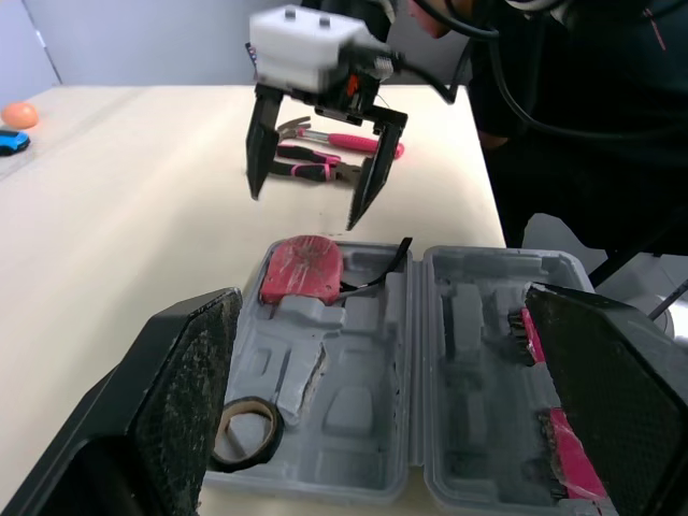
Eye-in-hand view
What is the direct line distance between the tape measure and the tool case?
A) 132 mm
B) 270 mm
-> A) 132 mm
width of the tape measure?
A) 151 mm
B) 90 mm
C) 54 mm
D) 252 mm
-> C) 54 mm
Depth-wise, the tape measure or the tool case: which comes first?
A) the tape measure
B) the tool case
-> B) the tool case
